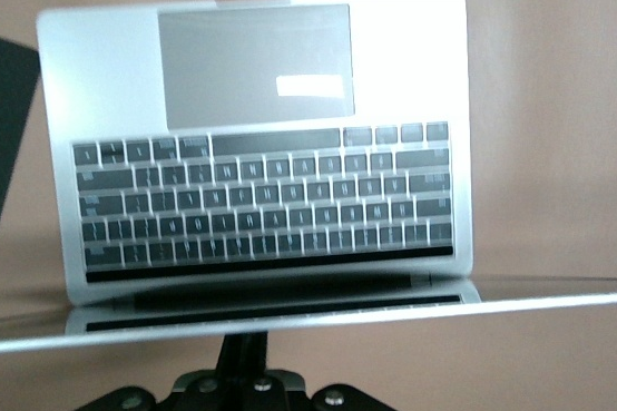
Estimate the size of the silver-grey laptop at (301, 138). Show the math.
Real size ≈ 30.3 cm
Edges: (53, 157), (468, 126)
Size in the image = √((468 - 53)² + (157 - 126)²) = 416 px
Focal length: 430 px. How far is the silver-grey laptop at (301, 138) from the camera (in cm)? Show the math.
Distance from the camera = focal length × real size / size in the image = 430 × 30.3 / 416 = 31.3 cm
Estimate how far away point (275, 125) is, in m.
0.312
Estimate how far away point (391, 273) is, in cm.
32.5
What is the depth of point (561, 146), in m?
0.325
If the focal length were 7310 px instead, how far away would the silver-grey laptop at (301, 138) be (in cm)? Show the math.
Distance from the camera = focal length × real size / size in the image = 7310 × 30.3 / 416 = 532.4 cm
